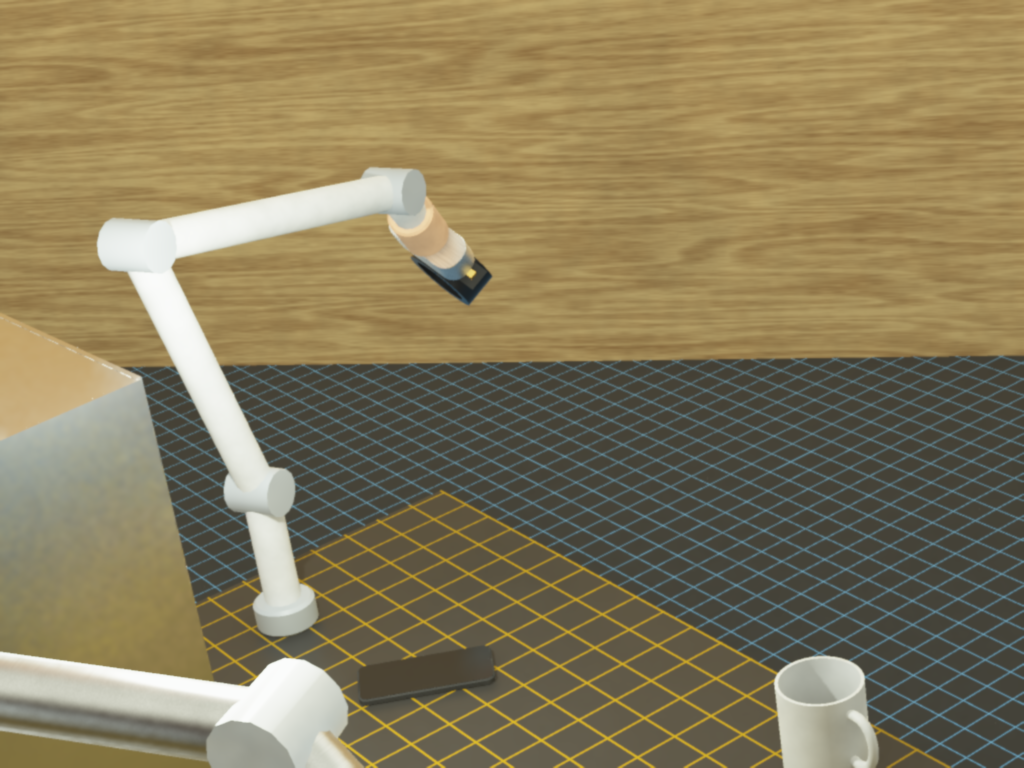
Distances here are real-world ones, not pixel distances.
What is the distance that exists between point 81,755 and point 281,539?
17.03 inches

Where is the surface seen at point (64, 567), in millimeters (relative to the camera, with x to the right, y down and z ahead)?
(-433, 178, 2088)

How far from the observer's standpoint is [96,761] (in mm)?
2167

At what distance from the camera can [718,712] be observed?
2271mm

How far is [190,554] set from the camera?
4.22 m

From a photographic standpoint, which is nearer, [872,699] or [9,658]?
[9,658]

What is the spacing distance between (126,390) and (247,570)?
2074 millimetres

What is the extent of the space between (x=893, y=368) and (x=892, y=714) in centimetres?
126.9

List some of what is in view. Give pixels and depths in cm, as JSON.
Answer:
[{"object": "mug", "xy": [824, 715], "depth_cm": 209.1}]

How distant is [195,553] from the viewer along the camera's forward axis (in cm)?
421.8

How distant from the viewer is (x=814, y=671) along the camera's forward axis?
2169 mm

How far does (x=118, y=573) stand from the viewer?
2130mm

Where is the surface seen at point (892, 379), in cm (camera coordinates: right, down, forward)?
(78.9, -0.9, 447.1)

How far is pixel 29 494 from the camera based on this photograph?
6.703 feet

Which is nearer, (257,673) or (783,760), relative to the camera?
(783,760)

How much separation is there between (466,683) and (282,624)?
27.0 centimetres

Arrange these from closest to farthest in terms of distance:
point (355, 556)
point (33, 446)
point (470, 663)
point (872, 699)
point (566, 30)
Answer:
point (33, 446) → point (470, 663) → point (355, 556) → point (872, 699) → point (566, 30)

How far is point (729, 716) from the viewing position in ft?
7.42
